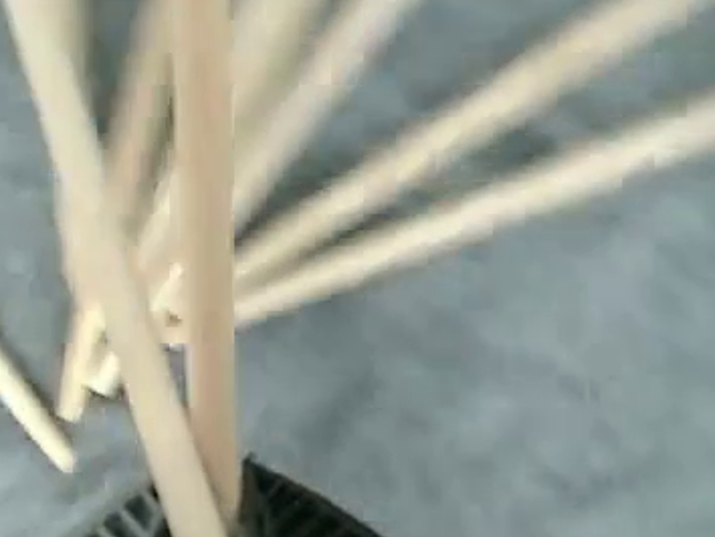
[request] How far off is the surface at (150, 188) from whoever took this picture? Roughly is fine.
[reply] 0.14 m
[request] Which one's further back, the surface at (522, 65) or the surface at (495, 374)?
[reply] the surface at (495, 374)
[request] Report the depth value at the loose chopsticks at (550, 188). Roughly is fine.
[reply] 0.15 m
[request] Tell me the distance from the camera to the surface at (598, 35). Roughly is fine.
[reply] 0.14 m
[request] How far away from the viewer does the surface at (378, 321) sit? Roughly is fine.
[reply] 0.16 m
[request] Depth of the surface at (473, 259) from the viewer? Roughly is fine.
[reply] 0.16 m
